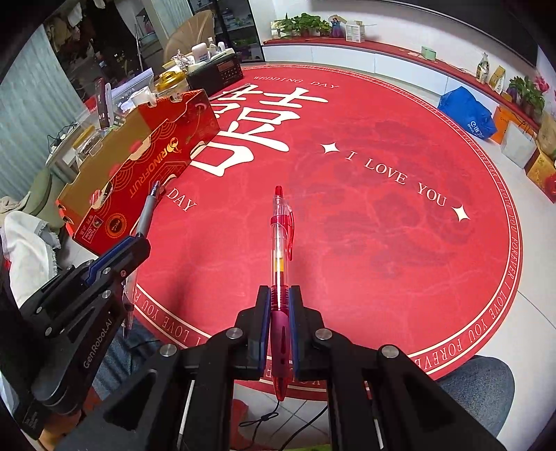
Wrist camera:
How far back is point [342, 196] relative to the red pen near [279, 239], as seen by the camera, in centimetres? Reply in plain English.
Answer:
9 centimeters behind.
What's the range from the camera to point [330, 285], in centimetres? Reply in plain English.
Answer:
Roughly 19 centimeters.
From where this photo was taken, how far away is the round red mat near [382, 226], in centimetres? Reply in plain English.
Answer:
It's 20 centimeters away.
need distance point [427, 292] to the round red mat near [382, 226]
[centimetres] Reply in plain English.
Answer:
Best guess: 8 centimeters.
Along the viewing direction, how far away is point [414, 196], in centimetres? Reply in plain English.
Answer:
About 21 centimeters.
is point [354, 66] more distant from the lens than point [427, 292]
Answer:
Yes.
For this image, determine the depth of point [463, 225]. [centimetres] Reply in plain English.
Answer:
About 18 centimeters from the camera.
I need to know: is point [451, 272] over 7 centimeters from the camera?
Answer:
Yes.
